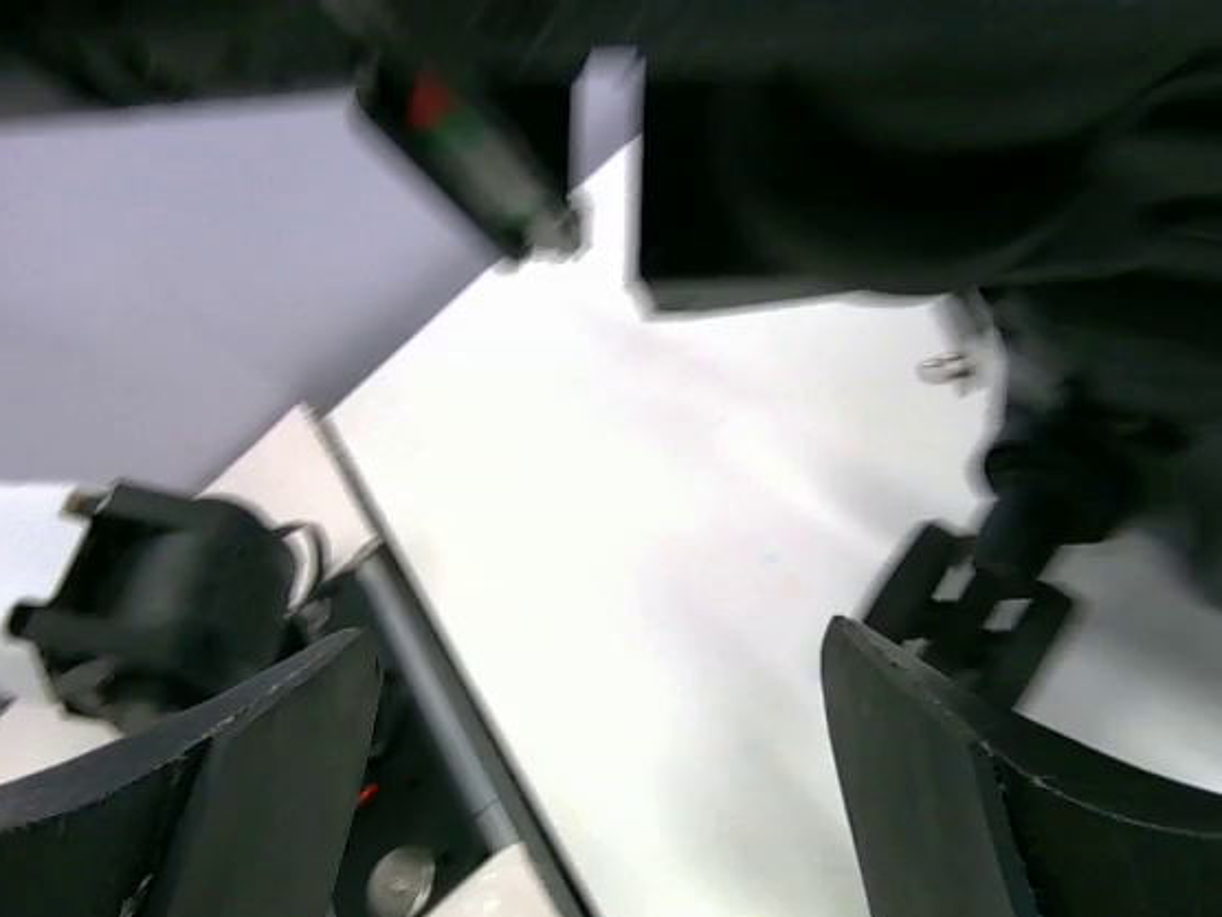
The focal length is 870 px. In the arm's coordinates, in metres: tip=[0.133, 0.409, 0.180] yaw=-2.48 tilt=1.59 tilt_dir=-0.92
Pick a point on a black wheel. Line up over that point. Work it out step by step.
Black wheel: pixel (895, 614)
Spot straight below the gripper: (865, 903)
Error right in the picture ≈ 0.032 m
Error up in the picture ≈ 0.074 m
Picture right, in the arm's axes = (cos(yaw), sin(yaw)) = (cos(-2.48), sin(-2.48)) = (-0.789, -0.614)
Picture up, in the arm's axes = (-sin(yaw), cos(yaw)) = (0.614, -0.789)
Move = error right × picture right + error up × picture up = 0.032 × (-0.789, -0.614) + 0.074 × (0.614, -0.789) = (0.020, -0.078) m
New position = tip + move = (0.133, 0.409) + (0.020, -0.078) = (0.153, 0.331) m
Distance to move = √(0.020² + (-0.078)²) = 0.081 m
Lined up already (within 0.02 m)? 0.081 ≥ 0.02, so no
